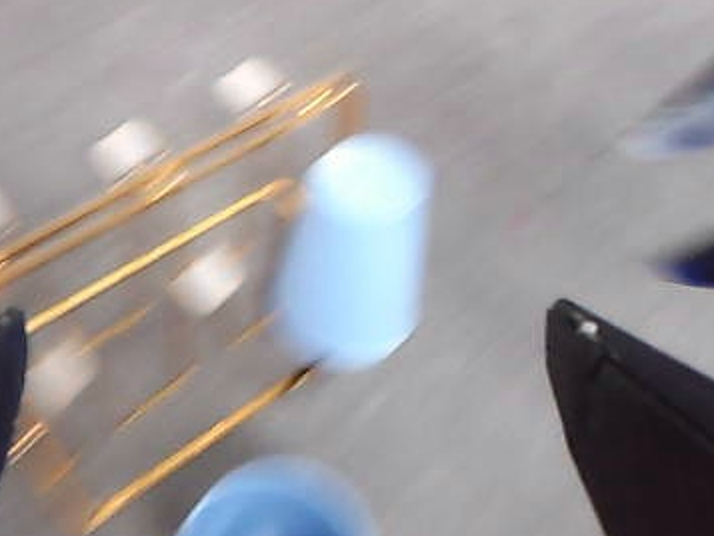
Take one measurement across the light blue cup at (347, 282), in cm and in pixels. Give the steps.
Real size: about 13.2 cm
Endpoints: (338, 368), (363, 135)
Size in the image = sqrt((363 - 338)^2 + (368 - 135)^2) = 234 px
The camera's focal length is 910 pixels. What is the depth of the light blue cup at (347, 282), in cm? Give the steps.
Distance from the camera = focal length * real size / size in the image = 910 * 13.2 / 234 = 51.3 cm
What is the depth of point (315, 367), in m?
0.556
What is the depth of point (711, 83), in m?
0.244
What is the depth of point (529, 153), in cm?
65.7
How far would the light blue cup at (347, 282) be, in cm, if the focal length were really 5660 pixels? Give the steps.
Distance from the camera = focal length * real size / size in the image = 5660 * 13.2 / 234 = 319.3 cm
